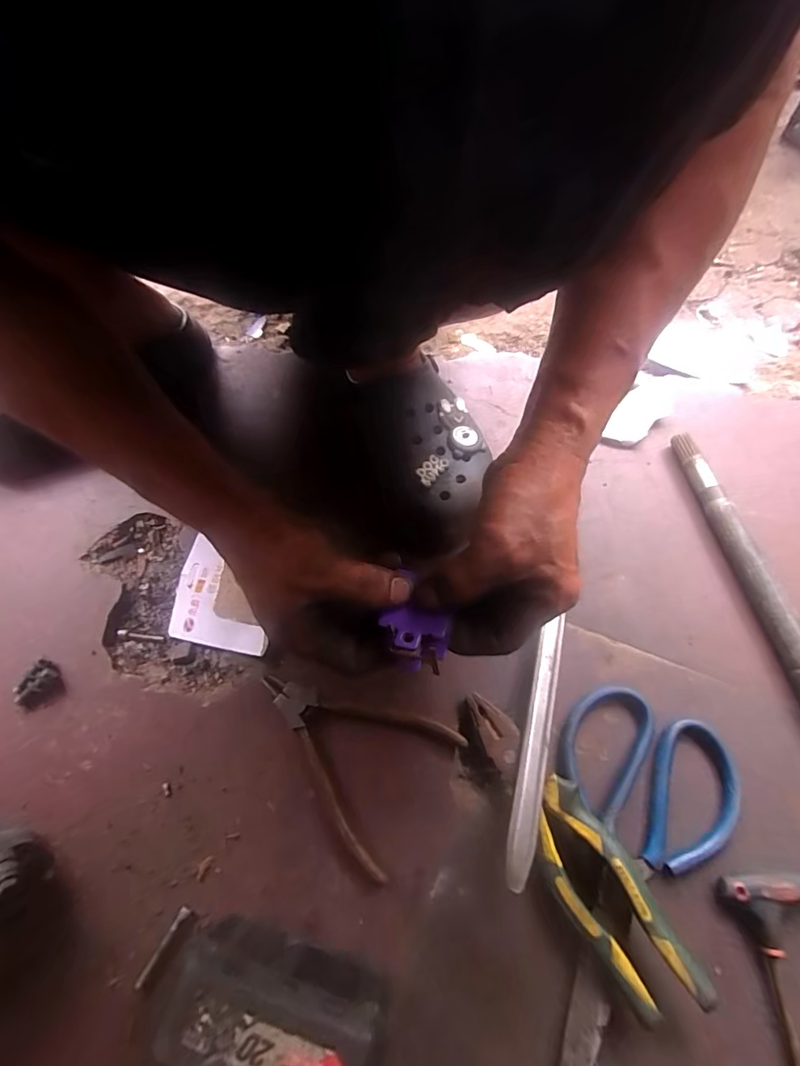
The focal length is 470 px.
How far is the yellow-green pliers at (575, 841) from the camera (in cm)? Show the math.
Edge pixels: (465, 716), (661, 1011)
Real span parallel to the image plane ≈ 23.4 cm
Span in pixels = √((661 - 465)² + (1011 - 716)²) = 354 px
Distance from the camera = focal length × real span / span in pixels = 470 × 23.4 / 354 = 31.1 cm
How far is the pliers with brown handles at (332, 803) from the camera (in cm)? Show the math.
Edge pixels: (264, 674), (385, 884)
Real span parallel to the image plane ≈ 17.6 cm
Span in pixels = √((385 - 264)² + (884 - 674)²) = 242 px
Distance from the camera = focal length × real span / span in pixels = 470 × 17.6 / 242 = 34.2 cm
